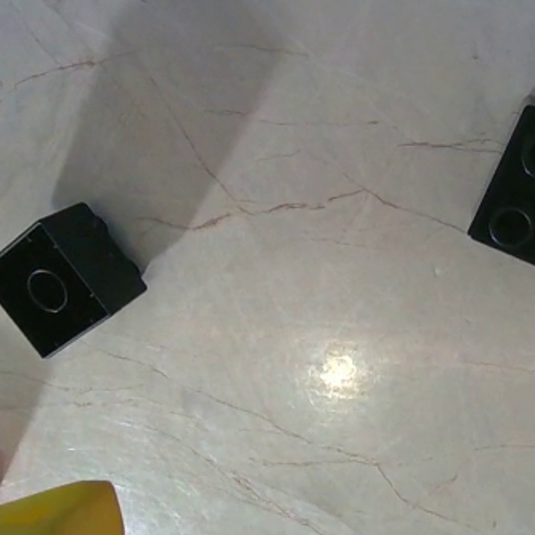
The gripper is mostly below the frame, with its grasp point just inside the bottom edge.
How far does the TCP still need to travel forward to reach the level of the one-stud black brick at <61, 277>, in mm?
Answer: Approx. 86 millimeters.
Relative to my fingertips, how far to the side is the one-stud black brick at <61, 277>, in mm?
Answer: I'd say 79 millimeters left.
